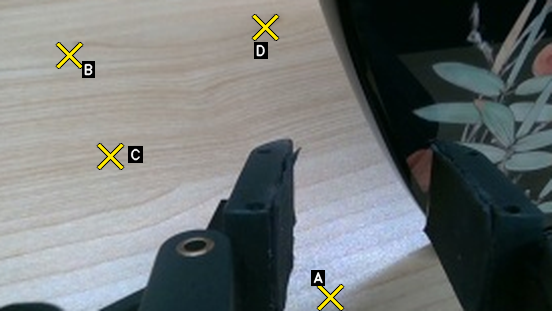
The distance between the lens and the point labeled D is 22 cm.
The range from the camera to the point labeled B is 21 cm.
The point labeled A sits 13 cm from the camera.
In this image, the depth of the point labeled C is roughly 17 cm.
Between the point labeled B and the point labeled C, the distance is 7 cm.
